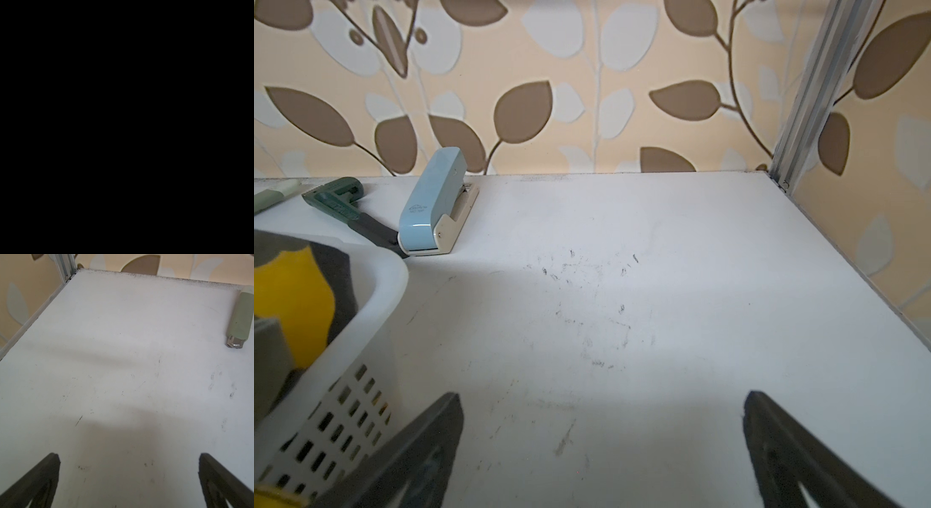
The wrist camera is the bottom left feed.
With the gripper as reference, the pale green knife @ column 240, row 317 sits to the right.
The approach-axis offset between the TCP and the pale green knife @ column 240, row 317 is 0.188 metres.
